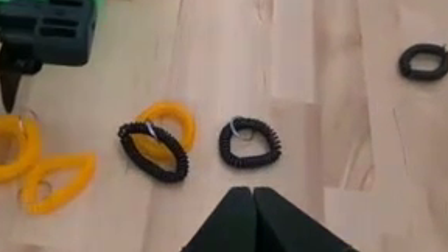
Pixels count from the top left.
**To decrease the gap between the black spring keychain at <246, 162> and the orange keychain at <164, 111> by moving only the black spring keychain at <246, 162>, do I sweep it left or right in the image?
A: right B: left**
B

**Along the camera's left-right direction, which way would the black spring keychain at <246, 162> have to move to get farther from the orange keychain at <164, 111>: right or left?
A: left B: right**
B

